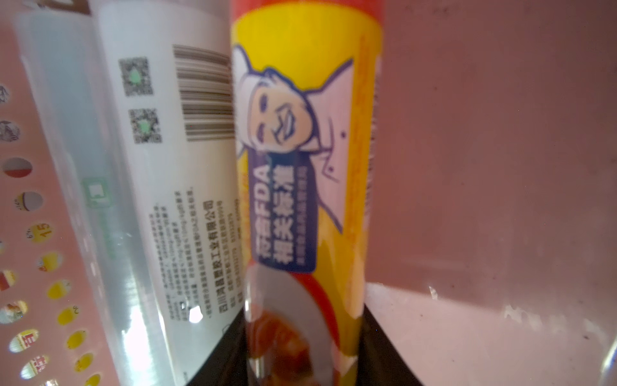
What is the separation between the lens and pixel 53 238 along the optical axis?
0.348ft

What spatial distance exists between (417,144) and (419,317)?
0.075 metres

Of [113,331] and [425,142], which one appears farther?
[113,331]

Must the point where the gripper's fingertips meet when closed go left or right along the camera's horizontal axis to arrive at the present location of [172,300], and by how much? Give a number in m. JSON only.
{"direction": "left", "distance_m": 0.051}

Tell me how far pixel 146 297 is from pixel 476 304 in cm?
15.2

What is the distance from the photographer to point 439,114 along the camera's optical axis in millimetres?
82

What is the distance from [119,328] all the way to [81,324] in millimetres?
28

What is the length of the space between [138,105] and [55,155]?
0.190 feet

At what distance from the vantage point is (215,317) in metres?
0.086

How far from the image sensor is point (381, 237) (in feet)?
0.330

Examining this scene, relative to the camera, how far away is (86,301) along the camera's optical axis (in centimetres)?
11.9

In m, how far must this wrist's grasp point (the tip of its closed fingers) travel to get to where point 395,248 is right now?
0.049

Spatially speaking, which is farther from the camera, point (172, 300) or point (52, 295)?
point (52, 295)

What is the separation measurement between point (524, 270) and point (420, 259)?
1.41 inches

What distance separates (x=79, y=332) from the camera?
0.117 metres

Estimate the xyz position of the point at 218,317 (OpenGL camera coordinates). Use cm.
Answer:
(-3.4, -4.8, -8.7)

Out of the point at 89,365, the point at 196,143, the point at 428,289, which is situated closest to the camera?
the point at 196,143

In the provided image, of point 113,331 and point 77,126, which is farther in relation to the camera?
point 113,331

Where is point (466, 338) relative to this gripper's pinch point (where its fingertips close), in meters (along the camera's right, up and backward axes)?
(0.073, -0.012, -0.002)

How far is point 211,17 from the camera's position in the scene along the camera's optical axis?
0.068m

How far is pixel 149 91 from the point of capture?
6.7 cm

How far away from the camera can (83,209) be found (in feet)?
0.311

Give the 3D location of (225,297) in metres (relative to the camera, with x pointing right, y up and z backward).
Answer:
(-0.031, -0.040, -0.087)

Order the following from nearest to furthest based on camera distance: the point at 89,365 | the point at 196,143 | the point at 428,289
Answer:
the point at 196,143, the point at 428,289, the point at 89,365

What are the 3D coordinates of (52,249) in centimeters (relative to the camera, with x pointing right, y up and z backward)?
(-12.3, -2.8, -10.6)

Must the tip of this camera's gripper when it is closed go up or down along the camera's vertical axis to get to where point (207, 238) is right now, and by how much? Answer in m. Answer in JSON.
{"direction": "up", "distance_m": 0.034}

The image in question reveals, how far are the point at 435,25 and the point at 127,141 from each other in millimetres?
113
